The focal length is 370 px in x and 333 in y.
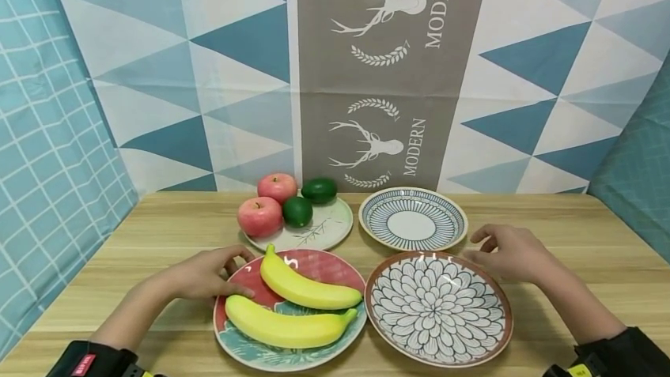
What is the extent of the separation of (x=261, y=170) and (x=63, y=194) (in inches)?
13.13

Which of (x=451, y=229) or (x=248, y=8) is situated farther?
(x=451, y=229)

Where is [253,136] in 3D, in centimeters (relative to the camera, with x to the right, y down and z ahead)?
(-16.2, -11.6, 73.7)

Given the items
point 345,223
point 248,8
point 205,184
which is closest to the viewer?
point 248,8

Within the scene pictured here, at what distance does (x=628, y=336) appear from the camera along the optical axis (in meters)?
0.39

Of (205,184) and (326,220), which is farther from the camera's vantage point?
(205,184)

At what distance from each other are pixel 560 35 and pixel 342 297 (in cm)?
58.8

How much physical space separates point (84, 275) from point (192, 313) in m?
0.22

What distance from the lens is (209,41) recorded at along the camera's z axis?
2.017ft

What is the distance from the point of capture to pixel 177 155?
0.76 m

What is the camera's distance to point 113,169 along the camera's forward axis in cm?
72.3

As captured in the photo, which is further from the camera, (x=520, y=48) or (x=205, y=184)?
(x=205, y=184)

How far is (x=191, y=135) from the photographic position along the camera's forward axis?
73.5 centimetres

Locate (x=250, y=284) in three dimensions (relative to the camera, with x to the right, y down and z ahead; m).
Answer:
(-0.125, 0.159, 0.577)

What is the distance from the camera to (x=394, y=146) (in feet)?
2.46

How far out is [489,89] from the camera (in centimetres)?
65.2

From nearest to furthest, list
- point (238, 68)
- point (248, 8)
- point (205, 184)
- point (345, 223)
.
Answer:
point (248, 8), point (238, 68), point (345, 223), point (205, 184)

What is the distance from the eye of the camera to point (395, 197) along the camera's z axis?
0.74 meters

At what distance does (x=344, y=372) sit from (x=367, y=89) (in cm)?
49.6

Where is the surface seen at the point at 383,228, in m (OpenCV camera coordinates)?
(0.093, 0.084, 0.710)

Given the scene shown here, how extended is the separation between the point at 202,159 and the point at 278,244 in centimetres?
26.4

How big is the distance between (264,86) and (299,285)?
15.06 inches

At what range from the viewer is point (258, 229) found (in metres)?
0.65
